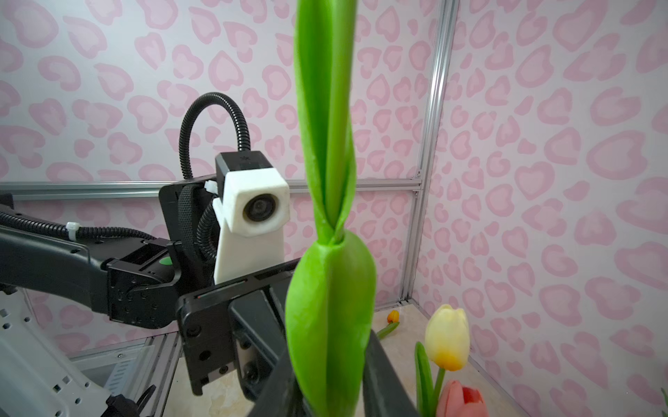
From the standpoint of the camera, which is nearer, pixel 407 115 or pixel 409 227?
pixel 407 115

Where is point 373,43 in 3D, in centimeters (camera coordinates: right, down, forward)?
(11.1, -41.6, 62.3)

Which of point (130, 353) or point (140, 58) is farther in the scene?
point (130, 353)

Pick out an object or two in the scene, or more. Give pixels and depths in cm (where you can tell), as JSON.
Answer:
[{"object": "folded leaf", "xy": [329, 325]}, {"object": "orange tulip", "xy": [392, 316], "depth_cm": 70.5}]

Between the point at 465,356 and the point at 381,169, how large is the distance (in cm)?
59.6

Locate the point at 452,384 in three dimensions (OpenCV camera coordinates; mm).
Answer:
(98, 133, 189)

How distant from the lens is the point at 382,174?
0.736m

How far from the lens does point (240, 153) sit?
14.5 cm

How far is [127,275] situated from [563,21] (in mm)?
767

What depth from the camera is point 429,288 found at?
78.6cm

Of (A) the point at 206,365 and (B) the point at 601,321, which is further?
(B) the point at 601,321

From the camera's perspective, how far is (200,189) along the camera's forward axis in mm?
199

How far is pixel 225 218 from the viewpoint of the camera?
0.145m

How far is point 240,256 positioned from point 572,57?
64.4 cm

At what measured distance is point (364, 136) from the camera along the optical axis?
26.90 inches

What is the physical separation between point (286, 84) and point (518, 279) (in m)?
0.692

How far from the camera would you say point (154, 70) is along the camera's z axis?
490 mm

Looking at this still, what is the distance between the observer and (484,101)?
0.584 meters
